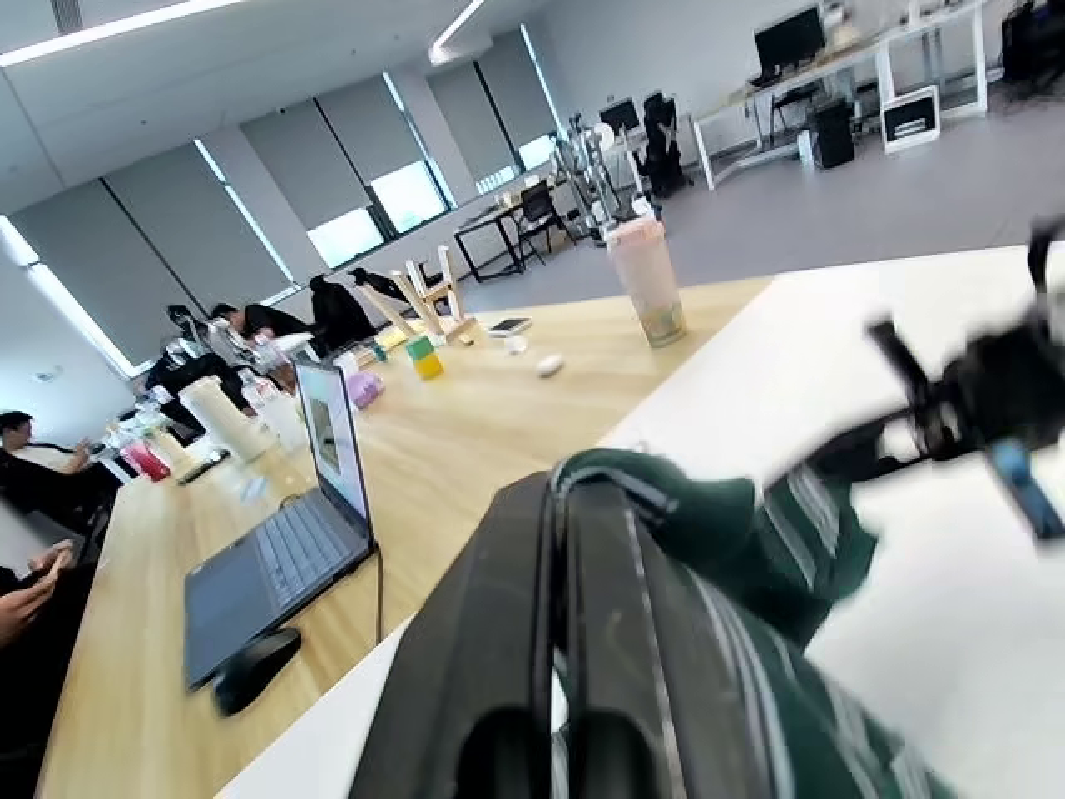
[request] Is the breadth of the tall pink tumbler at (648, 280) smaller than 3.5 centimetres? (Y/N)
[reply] N
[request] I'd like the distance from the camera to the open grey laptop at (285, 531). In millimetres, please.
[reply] 741 millimetres
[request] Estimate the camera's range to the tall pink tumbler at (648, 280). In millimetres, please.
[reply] 712 millimetres
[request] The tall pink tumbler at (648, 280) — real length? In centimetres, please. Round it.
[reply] 18 centimetres
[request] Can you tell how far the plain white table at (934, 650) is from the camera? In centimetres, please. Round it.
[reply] 28 centimetres
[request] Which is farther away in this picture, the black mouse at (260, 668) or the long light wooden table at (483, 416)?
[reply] the long light wooden table
